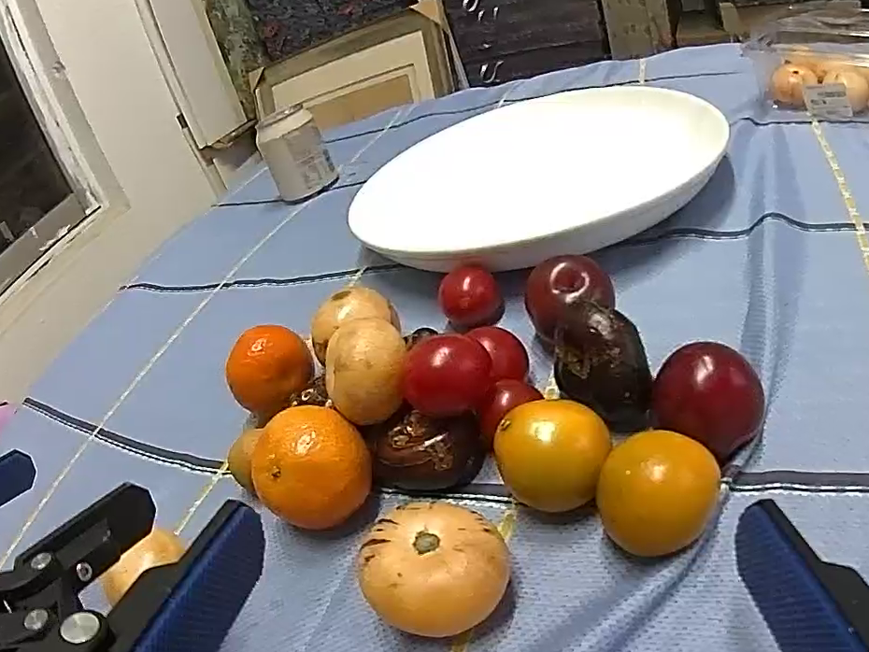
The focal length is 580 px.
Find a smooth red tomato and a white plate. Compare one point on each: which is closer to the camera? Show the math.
Smooth red tomato: at (447, 374), depth ≈ 20.4 cm
White plate: at (508, 188), depth ≈ 41.1 cm
Compare the depths: 20.4 < 41.1
Closer: smooth red tomato
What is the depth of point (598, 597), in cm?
16.5
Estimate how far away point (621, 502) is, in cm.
15.9
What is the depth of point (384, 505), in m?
0.220
